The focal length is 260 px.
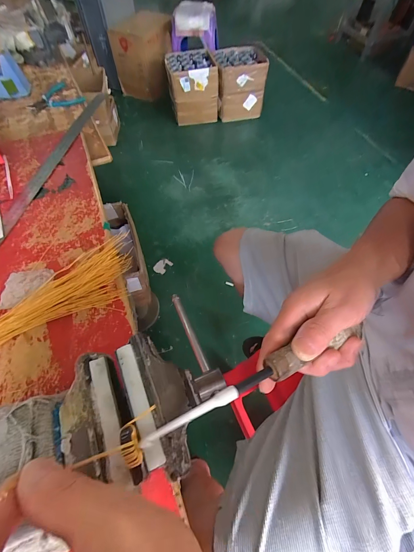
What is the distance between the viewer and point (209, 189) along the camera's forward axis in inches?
64.43

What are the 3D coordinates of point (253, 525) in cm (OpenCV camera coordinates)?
(5.7, 30.4, 31.3)

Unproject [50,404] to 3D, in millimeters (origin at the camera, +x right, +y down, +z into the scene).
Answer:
(-114, 94, 188)

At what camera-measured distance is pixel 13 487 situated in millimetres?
121

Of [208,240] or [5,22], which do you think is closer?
[5,22]

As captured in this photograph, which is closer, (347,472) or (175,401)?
(175,401)

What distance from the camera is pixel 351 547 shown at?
281mm

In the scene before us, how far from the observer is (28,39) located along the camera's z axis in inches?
34.05

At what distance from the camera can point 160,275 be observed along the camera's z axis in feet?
4.171

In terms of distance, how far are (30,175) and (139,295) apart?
43.2 centimetres

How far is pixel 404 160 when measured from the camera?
6.757 ft

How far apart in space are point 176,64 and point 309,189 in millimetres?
1203

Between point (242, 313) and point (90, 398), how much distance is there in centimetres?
99.9

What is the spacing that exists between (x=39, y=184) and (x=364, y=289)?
550 mm

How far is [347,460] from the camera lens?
322mm

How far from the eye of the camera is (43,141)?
55.1cm

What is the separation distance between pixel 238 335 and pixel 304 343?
3.014 ft

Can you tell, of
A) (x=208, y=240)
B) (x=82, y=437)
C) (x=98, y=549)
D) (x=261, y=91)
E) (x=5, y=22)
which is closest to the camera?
(x=98, y=549)

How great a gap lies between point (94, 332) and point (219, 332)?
81.7 cm

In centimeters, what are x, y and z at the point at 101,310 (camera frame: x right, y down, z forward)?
(-14.2, 4.7, 34.5)

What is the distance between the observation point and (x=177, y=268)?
1.299 meters

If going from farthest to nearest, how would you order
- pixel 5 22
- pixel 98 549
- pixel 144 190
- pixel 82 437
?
pixel 144 190, pixel 5 22, pixel 82 437, pixel 98 549
